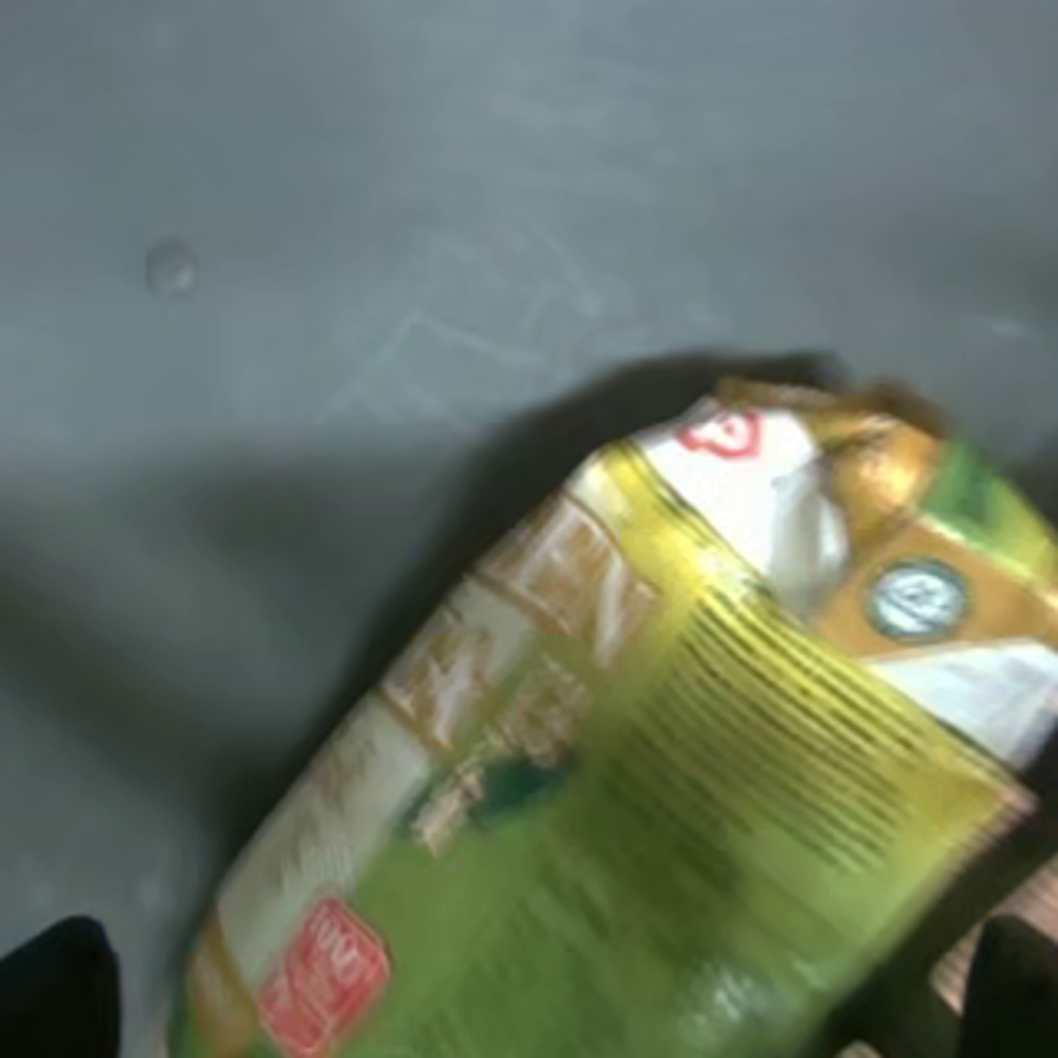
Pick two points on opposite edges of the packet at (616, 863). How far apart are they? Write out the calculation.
Actual span ≈ 6.3 cm
Edges: (381, 683), (822, 1022)
Apparent span = sqrt((822 - 381)^2 + (1022 - 683)^2) = 556 px
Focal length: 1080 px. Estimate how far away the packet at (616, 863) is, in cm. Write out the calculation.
Distance = focal length * actual span / apparent span = 1080 * 6.3 / 556 = 12.2 cm
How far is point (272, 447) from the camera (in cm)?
14.0
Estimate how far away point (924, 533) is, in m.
0.12
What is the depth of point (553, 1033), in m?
0.11
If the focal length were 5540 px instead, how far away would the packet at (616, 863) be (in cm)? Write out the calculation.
Distance = focal length * actual span / apparent span = 5540 * 6.3 / 556 = 62.8 cm
